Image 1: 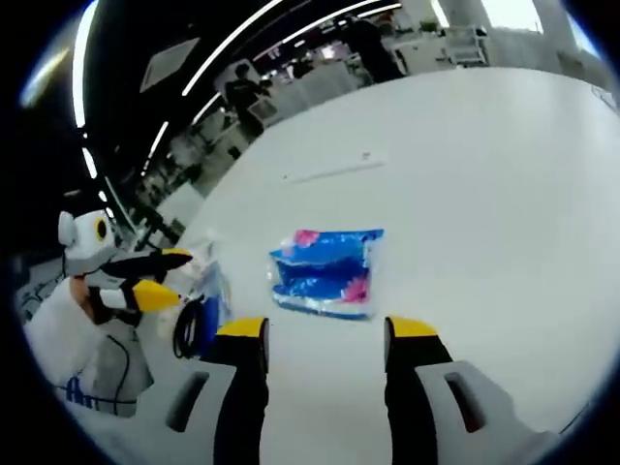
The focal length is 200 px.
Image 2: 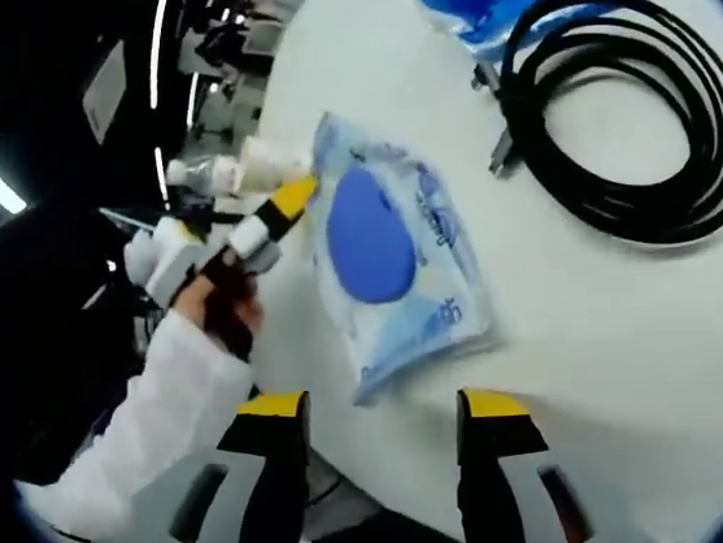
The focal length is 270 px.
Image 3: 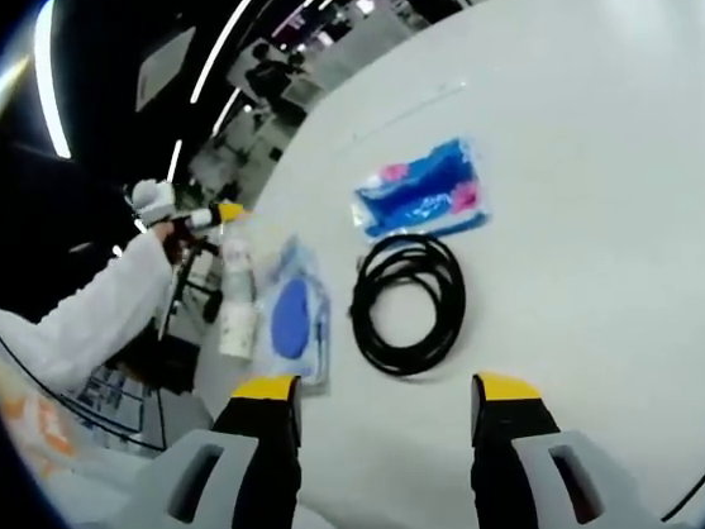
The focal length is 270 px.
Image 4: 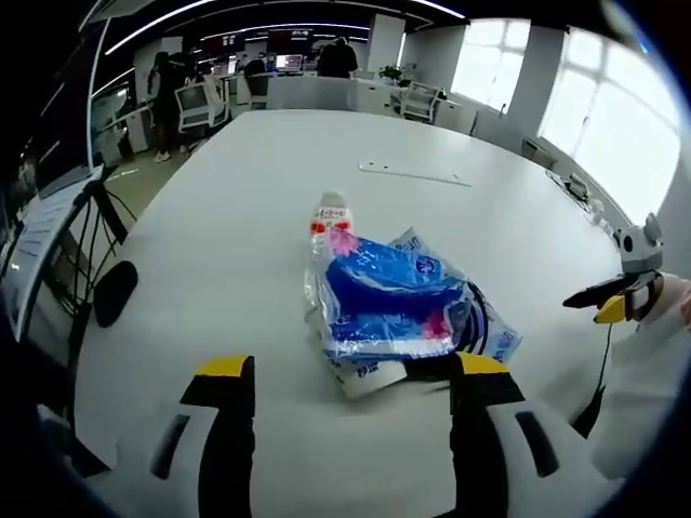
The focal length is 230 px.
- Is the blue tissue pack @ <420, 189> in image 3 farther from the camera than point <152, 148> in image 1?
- No
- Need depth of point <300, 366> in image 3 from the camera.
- 0.267 meters
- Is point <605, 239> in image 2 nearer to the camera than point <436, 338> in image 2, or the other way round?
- Point <605, 239> in image 2
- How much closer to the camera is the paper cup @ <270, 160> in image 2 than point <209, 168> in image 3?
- 3.888 meters
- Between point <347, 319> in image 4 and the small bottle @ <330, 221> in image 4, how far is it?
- 0.125 meters
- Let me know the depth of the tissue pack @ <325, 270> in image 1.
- 0.217 meters
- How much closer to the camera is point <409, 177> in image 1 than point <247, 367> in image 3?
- 0.114 meters
